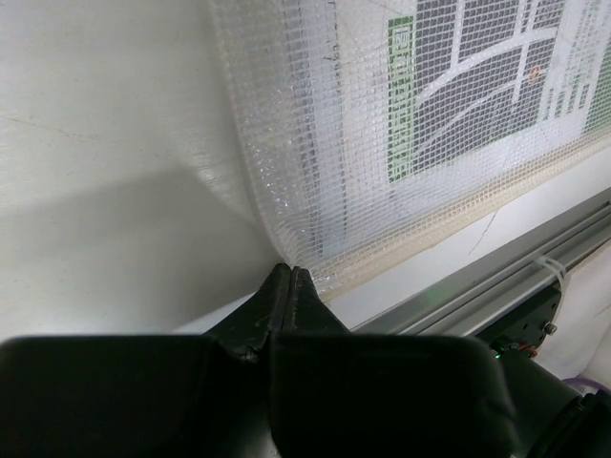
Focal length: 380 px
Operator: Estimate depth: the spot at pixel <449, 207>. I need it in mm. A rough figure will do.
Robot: 191
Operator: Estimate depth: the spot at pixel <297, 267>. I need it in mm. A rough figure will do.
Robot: 141
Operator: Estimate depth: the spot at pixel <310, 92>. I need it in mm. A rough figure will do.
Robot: 121
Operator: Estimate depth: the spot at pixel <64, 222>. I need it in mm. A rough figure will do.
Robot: 101
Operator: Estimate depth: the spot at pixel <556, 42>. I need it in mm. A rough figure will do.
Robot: 178
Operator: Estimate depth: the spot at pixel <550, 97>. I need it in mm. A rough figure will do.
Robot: 196
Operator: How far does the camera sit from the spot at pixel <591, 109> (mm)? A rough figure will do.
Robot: 225
